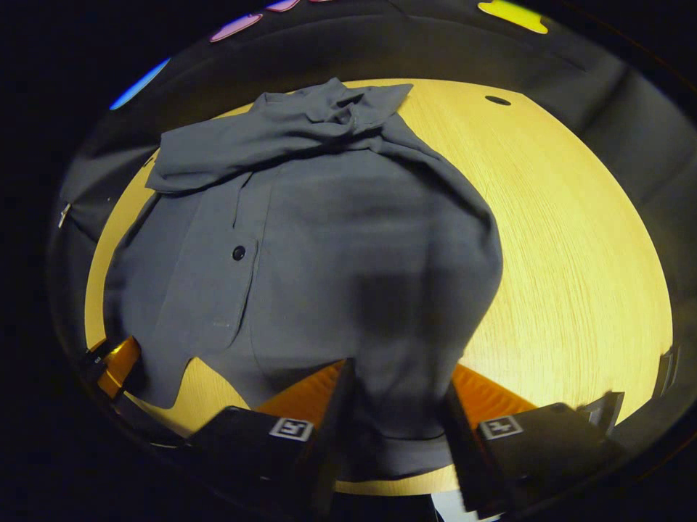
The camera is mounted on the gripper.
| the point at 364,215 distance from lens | 0.19 m |
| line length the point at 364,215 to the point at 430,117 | 0.23 m |
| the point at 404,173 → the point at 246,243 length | 0.16 m |
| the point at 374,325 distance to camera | 0.15 m |
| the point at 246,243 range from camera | 0.19 m |
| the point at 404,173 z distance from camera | 0.20 m |
